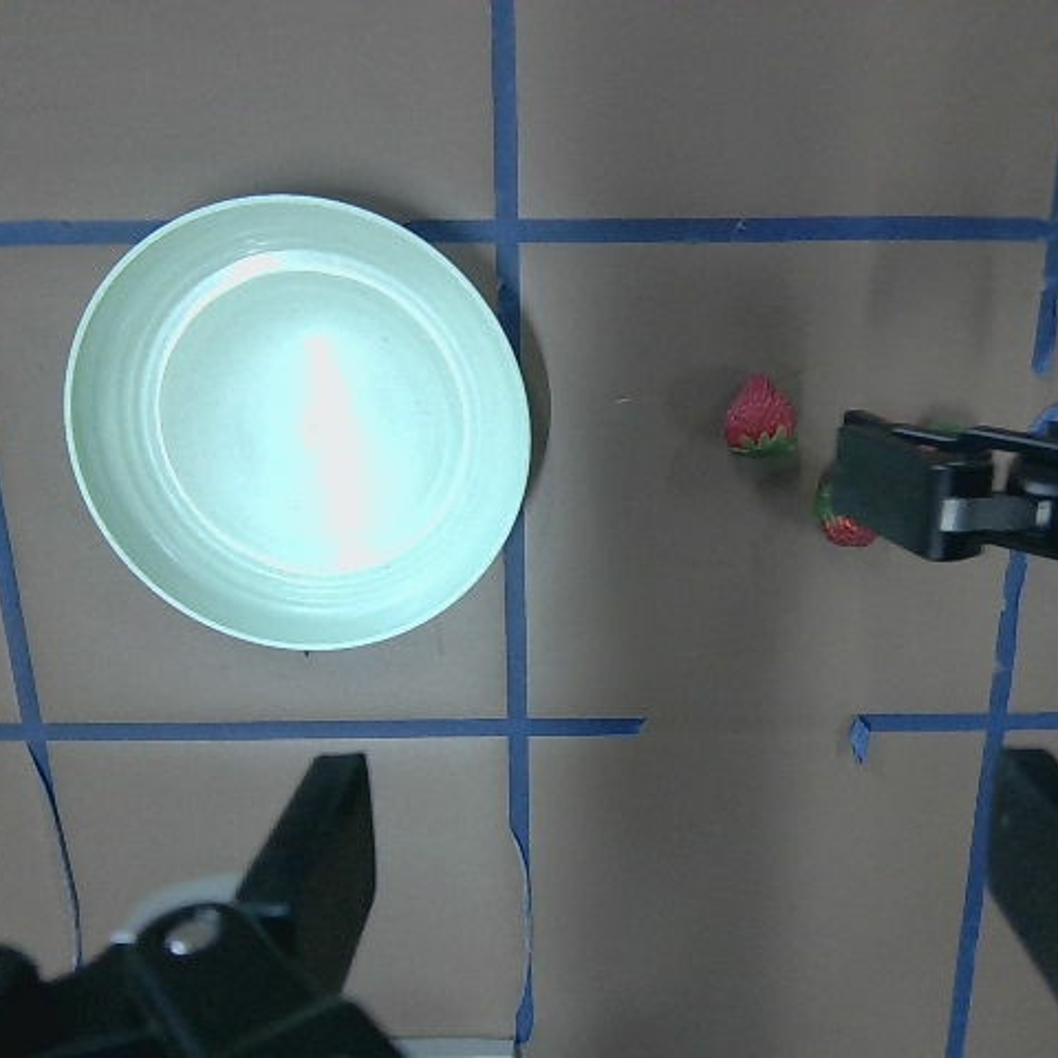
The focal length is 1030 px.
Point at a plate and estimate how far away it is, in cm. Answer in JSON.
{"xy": [300, 446], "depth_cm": 46.2}
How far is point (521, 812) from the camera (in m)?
0.52
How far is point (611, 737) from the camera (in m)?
0.51
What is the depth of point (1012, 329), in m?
0.46
